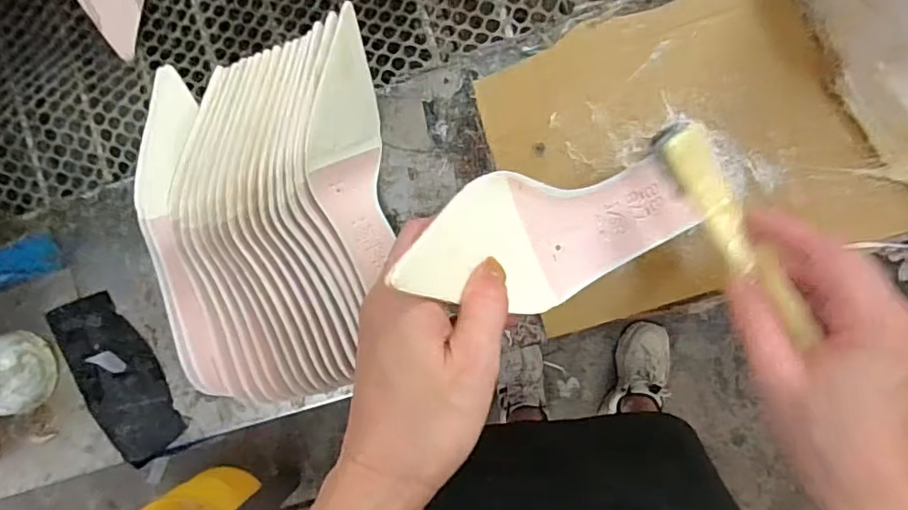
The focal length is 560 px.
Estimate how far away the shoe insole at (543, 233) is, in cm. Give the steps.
Edge pixels: (410, 293), (654, 154)
Actual size across the view ≈ 14.5 cm
Size in the image = sqrt((654 - 410)^2 + (293 - 154)^2) = 281 px
Depth = focal length * actual size / size in the image = 560 * 14.5 / 281 = 28.9 cm
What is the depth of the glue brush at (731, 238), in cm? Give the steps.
Edge pixels: (672, 125), (808, 348)
Actual size across the view ≈ 13.2 cm
Size in the image = sqrt((808 - 672)^2 + (348 - 125)^2) = 261 px
Depth = focal length * actual size / size in the image = 560 * 13.2 / 261 = 28.3 cm
